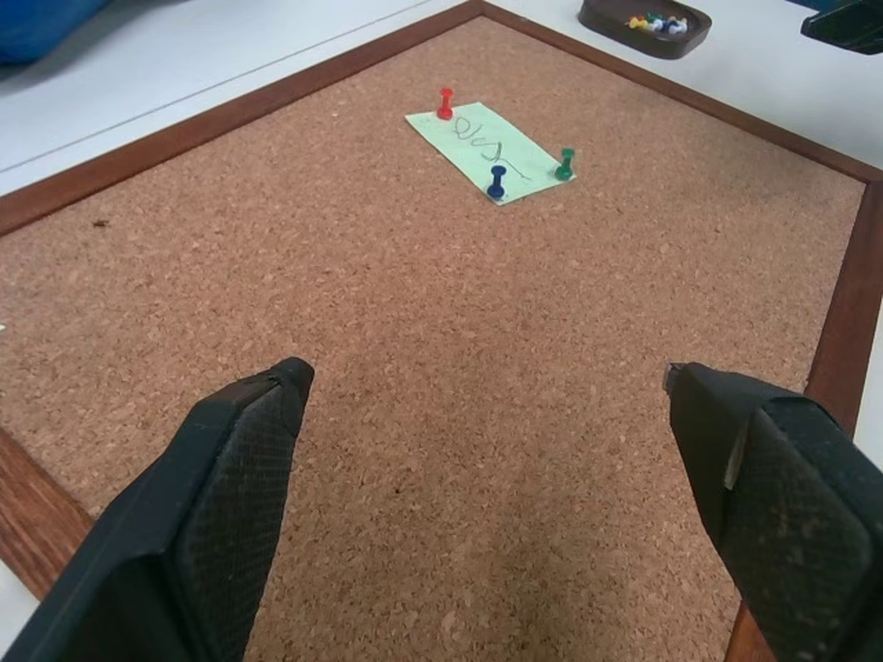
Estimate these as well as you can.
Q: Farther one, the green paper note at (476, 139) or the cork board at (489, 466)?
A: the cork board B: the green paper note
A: B
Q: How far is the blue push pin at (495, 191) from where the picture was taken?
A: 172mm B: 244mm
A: B
